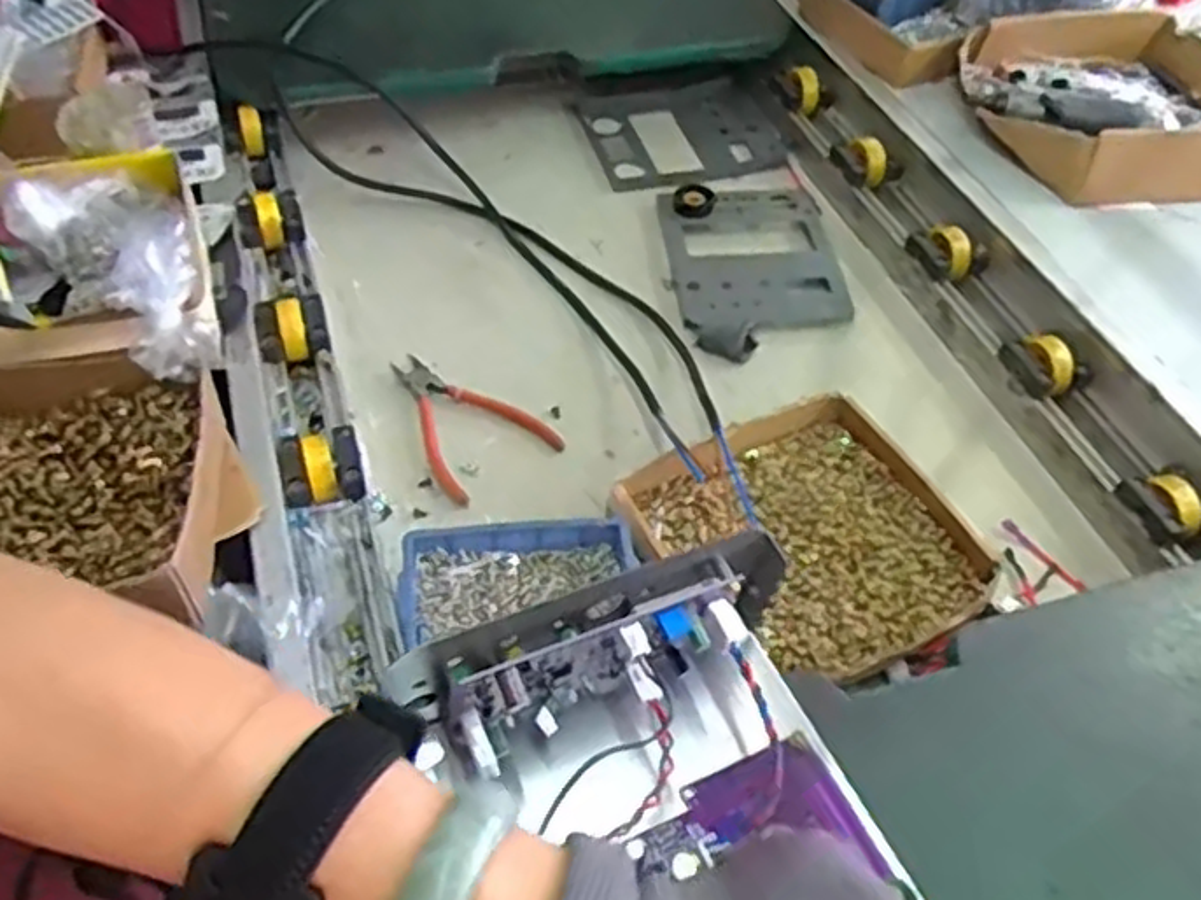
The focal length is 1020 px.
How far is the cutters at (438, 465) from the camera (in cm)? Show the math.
Edges: (390, 363), (468, 500)
Actual size: about 12.1 cm
Size in the image = sqrt((468 - 390)^2 + (500 - 363)^2) = 158 px
Distance from the camera = focal length * actual size / size in the image = 1020 * 12.1 / 158 = 78.1 cm
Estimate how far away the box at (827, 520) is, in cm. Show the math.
Edges: (705, 441), (904, 658)
Actual size: about 20.4 cm
Size in the image = sqrt((904 - 705)^2 + (658 - 441)^2) = 294 px
Distance from the camera = focal length * actual size / size in the image = 1020 * 20.4 / 294 = 70.8 cm
